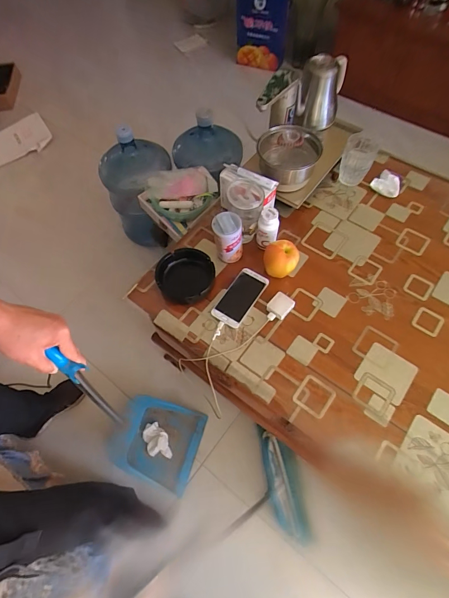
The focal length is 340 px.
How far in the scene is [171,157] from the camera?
1.251 m

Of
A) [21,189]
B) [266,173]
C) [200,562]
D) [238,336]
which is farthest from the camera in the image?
[21,189]

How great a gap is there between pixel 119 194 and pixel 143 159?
150 millimetres

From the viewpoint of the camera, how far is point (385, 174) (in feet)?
3.009

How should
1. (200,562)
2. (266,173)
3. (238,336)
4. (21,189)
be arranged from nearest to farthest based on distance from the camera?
(238,336) < (266,173) < (200,562) < (21,189)

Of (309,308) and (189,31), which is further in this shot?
(189,31)

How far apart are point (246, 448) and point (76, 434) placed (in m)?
0.559

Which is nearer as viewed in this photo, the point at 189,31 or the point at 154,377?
the point at 154,377

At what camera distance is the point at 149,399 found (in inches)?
41.72

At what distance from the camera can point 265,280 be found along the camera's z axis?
31.38 inches

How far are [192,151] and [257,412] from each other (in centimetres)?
88.8

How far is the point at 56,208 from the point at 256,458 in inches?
62.42

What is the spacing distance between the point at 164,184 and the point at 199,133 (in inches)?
9.18

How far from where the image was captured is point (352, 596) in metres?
0.884

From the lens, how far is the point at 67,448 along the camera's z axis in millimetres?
1105

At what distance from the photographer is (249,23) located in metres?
1.645

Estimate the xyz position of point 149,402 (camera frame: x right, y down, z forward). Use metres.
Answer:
(-0.233, 0.322, 1.057)

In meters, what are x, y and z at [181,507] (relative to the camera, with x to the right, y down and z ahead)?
(-0.128, 0.615, 1.004)

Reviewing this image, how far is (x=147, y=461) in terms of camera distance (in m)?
1.047

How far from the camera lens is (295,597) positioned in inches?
36.27

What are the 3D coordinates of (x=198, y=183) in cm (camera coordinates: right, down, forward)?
(-8.1, -36.2, 106.2)

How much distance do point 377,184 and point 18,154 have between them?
1732 mm
